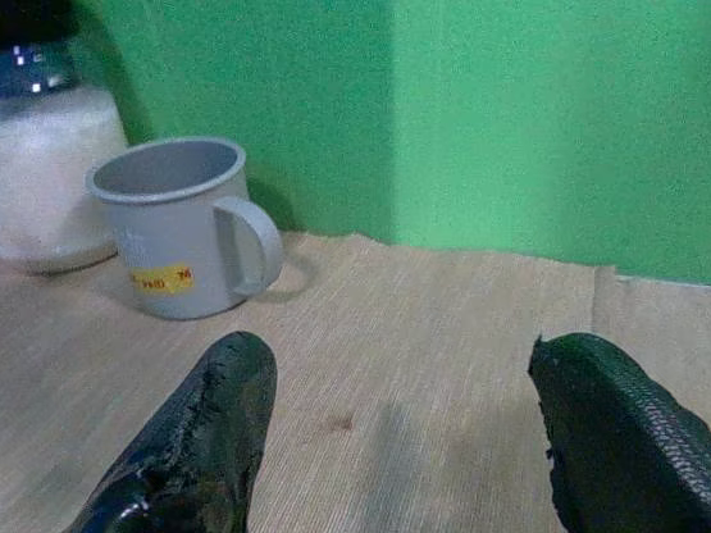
The cup is roughly 7 cm across.
The overall length of the cup works out to 10 cm.
